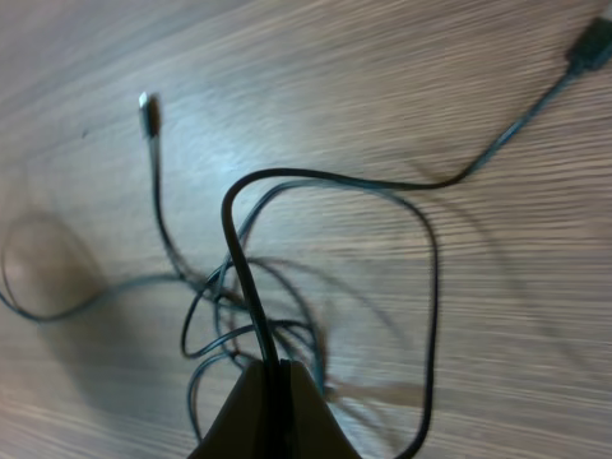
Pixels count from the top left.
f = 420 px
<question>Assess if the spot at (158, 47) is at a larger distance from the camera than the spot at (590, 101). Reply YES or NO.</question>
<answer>YES</answer>
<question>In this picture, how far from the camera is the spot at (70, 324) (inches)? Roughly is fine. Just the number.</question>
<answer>14</answer>
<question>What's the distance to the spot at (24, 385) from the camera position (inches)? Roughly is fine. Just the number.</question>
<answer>16</answer>
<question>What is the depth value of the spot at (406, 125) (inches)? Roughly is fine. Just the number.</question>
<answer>8</answer>
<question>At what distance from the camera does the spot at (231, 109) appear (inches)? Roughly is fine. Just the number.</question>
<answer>10</answer>
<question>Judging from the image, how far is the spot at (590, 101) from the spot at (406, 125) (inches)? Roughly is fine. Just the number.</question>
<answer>3</answer>
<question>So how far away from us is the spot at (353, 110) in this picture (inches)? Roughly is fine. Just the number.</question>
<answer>9</answer>
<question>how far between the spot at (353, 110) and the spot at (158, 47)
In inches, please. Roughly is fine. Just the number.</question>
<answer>6</answer>
